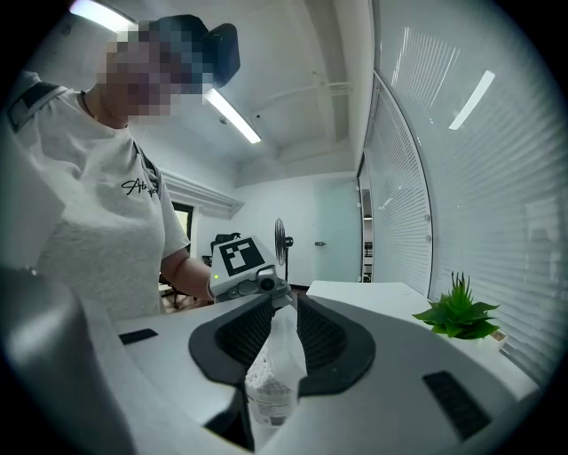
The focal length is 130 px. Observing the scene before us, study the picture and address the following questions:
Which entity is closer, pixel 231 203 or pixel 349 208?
pixel 349 208

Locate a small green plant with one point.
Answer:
(457,315)

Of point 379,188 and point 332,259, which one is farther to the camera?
point 332,259

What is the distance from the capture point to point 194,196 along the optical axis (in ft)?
7.857

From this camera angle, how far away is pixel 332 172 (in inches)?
98.75

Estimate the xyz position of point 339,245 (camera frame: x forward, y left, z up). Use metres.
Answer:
(2.328, -0.960, -0.292)

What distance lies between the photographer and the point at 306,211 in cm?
261.6

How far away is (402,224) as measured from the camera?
2.440ft

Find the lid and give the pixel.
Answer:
[282, 342]

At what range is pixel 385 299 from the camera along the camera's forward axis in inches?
19.55

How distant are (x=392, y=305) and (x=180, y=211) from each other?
3.424m

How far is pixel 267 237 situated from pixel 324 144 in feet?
7.951

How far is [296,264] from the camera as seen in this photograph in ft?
8.585

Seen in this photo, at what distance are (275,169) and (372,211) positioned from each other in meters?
2.345

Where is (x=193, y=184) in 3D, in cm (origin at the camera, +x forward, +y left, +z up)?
(200.1, 159.4, 78.0)

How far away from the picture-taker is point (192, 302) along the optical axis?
5.678ft

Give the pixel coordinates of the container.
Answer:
[264,395]

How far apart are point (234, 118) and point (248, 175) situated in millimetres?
1795

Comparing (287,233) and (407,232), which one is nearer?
(407,232)

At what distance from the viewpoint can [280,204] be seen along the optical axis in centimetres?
285.3

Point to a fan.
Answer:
(280, 239)
